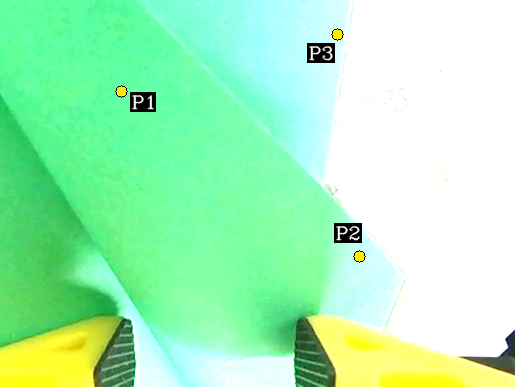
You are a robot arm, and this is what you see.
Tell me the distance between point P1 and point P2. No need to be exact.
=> The distance separating point P1 and point P2 is roughly 53 mm.
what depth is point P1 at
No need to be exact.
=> Along the camera's viewing axis, point P1 is 62 mm out.
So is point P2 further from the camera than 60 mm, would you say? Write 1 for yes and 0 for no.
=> 1
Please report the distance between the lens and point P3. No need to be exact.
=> From where the picture was taken, point P3 is about 104 mm away.
